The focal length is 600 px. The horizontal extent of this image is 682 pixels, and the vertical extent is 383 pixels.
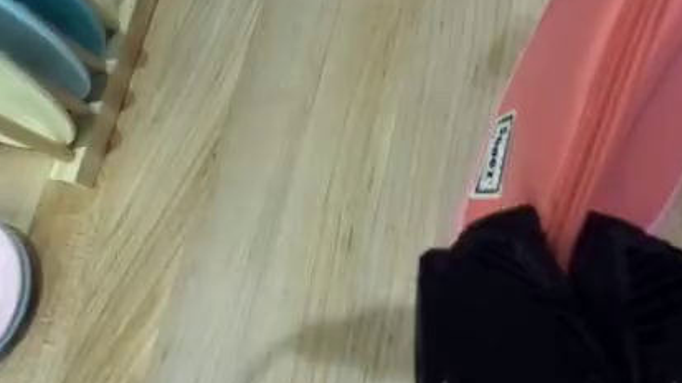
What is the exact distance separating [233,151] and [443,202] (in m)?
0.113

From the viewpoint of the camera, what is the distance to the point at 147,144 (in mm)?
334

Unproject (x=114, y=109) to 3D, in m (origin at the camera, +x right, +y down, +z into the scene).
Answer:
(-0.121, -0.044, 0.340)

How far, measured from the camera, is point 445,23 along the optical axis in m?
0.307

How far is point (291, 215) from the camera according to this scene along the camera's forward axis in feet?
0.985

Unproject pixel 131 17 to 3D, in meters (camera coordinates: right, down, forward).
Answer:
(-0.114, -0.096, 0.343)

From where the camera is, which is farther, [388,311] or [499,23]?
[499,23]

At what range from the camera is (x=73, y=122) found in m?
0.303

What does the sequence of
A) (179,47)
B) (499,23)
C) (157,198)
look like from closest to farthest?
(499,23) → (157,198) → (179,47)

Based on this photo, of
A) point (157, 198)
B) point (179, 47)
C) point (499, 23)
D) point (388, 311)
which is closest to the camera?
point (388, 311)

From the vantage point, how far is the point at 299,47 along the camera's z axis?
1.070 feet

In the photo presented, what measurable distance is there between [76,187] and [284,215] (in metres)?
0.119

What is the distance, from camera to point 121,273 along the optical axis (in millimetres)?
316

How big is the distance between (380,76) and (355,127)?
30 millimetres

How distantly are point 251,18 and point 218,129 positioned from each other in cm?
6.6

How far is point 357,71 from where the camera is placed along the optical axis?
0.313 meters

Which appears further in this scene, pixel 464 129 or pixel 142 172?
pixel 142 172

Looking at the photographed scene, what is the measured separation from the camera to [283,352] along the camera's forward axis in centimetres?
28.3

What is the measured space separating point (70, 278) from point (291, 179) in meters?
0.124

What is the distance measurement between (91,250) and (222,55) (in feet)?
0.402

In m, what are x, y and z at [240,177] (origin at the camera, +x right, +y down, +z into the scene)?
(-0.051, -0.007, 0.313)

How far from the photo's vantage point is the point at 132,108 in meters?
0.343
